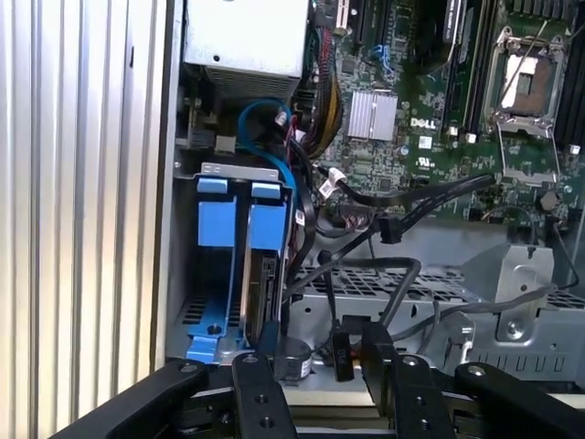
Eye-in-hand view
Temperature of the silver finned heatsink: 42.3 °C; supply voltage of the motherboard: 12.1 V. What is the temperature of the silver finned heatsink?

42.3 °C

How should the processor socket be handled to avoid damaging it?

gently, without touching the contacts

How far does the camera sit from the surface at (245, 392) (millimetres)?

90 mm

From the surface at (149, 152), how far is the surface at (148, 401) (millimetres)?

301 mm

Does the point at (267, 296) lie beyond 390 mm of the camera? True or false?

false

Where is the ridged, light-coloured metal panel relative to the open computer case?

The ridged panel is next to the computer case, on its left.

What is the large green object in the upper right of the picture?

a circuit board (motherboard)

